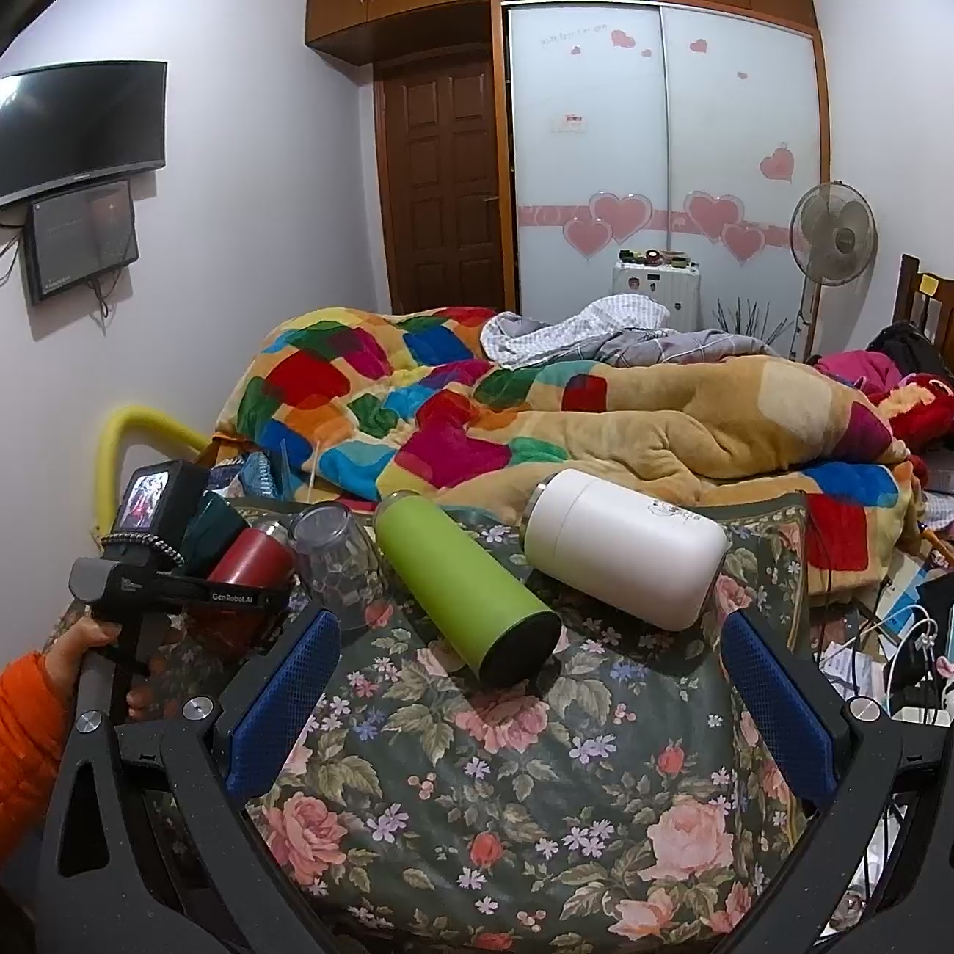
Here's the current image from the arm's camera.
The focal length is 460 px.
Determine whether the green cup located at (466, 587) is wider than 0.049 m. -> yep
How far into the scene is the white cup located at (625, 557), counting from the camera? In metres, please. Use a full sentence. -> The white cup located at (625, 557) is at a depth of 0.287 m.
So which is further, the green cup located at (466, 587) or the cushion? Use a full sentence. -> Between the green cup located at (466, 587) and the cushion, the one lying at greater depth is the green cup.
